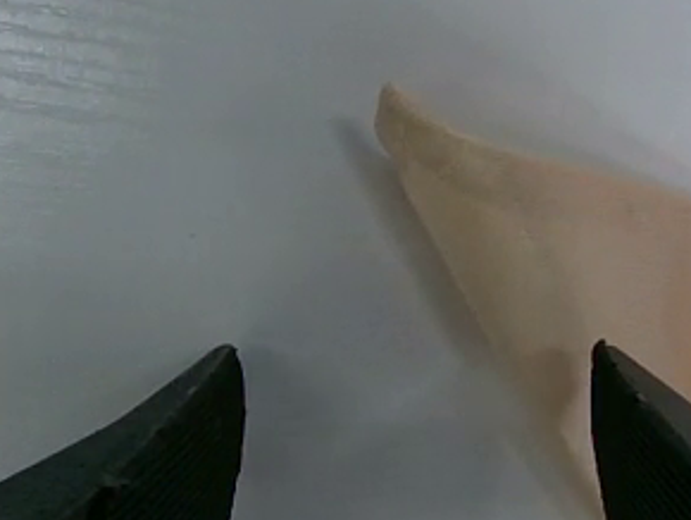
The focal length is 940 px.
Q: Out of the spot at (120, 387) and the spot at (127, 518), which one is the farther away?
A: spot at (120, 387)
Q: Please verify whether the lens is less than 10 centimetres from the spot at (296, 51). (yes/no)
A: No
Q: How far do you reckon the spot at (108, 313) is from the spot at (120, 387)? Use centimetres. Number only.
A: 1.2
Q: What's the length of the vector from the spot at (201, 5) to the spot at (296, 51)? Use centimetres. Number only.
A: 1.7
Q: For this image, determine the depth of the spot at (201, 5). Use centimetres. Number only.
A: 14.9
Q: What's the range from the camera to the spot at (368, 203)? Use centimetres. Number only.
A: 16.3
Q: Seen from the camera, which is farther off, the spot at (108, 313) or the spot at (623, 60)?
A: spot at (623, 60)
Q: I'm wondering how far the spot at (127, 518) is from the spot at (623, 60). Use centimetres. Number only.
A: 13.4
